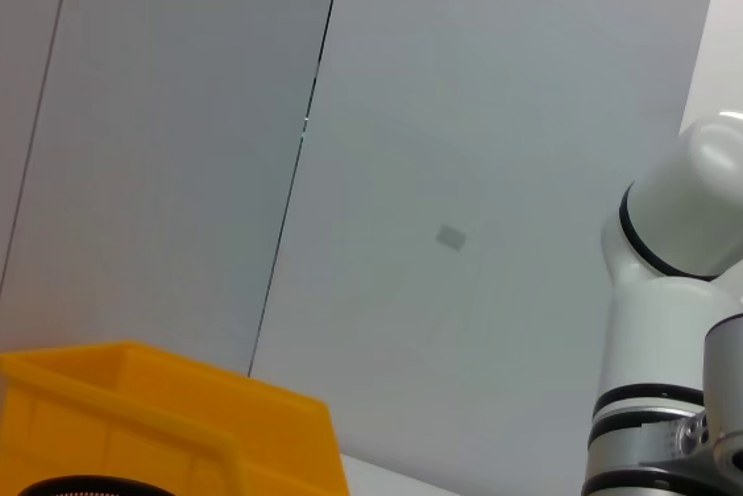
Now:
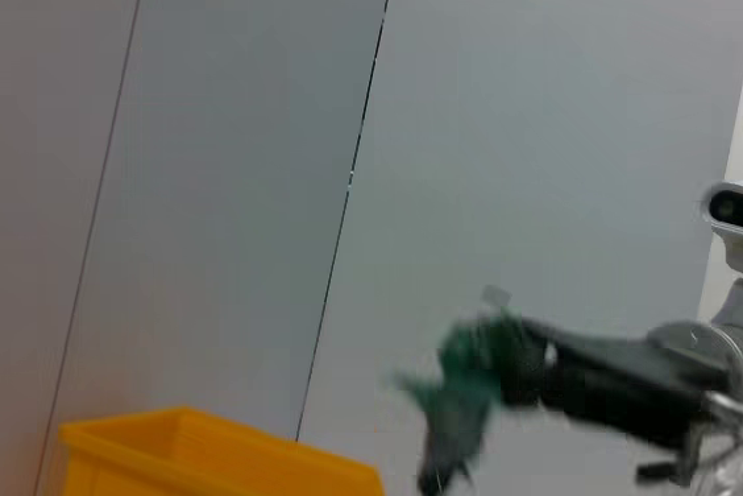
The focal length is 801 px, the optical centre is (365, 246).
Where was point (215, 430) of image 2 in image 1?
[162, 362]
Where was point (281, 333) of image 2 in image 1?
[233, 268]
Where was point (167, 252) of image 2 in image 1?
[113, 179]
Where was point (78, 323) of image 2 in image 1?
[16, 249]
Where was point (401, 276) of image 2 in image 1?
[357, 214]
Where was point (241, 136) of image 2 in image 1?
[193, 60]
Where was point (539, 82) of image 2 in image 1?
[503, 17]
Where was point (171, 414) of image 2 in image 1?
[117, 346]
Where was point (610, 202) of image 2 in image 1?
[569, 143]
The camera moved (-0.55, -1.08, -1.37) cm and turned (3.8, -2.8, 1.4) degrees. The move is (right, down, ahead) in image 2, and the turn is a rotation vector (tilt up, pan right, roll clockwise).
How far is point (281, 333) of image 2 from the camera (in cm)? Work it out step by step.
In image 1: (233, 268)
Lens distortion: small
Without the rotation = (233, 268) rotated by (-3.8, 2.8, -1.4) degrees = (274, 324)
Disparity in y = 324 − 333 = -9 px, too small to triangulate
Depth by eye ≈ 85.1 cm
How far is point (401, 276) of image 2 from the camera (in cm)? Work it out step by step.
In image 1: (357, 214)
Lens distortion: small
Without the rotation = (357, 214) rotated by (-3.8, 2.8, -1.4) degrees = (396, 267)
Disparity in y = 267 − 276 = -9 px, too small to triangulate
Depth by eye ≈ 90.7 cm
